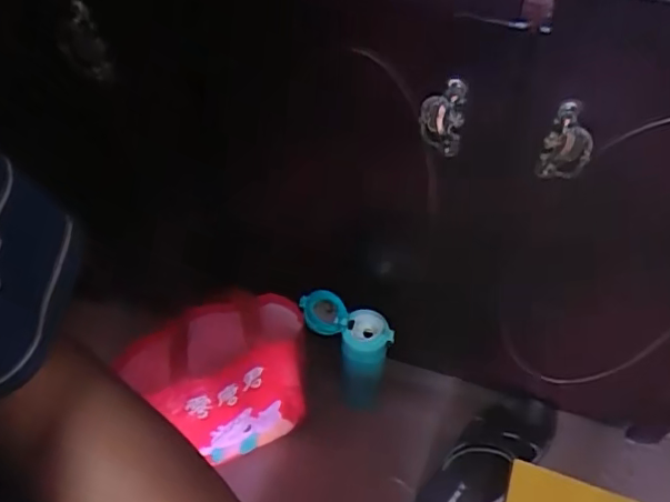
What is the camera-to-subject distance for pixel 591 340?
77.1 centimetres

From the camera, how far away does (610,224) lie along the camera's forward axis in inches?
23.88

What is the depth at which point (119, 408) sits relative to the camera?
34.3cm

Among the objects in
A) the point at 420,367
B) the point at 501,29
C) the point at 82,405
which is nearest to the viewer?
the point at 82,405

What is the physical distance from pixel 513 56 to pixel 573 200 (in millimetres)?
148

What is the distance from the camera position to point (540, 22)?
0.482m

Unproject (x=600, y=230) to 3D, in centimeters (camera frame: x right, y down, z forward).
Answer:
(26.2, -2.0, 61.3)

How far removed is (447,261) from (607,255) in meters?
0.169

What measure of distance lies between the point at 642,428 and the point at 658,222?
0.425m

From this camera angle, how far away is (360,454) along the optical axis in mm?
957

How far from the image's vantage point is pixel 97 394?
343 millimetres

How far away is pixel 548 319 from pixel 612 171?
10.51 inches

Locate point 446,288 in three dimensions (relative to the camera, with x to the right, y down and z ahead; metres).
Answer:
(0.138, 0.046, 0.769)

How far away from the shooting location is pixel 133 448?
13.09 inches

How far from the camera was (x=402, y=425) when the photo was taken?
958 millimetres

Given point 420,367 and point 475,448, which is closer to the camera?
point 475,448

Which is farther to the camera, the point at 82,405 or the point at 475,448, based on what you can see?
the point at 475,448

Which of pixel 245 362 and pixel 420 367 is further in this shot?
pixel 420 367

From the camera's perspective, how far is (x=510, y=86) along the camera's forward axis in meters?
0.557

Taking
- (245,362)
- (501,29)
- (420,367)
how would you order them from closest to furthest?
(501,29) < (245,362) < (420,367)

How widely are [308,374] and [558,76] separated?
638 millimetres

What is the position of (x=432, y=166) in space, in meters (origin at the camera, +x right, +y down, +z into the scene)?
(0.101, -0.088, 0.643)

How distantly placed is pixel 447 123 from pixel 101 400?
386 mm
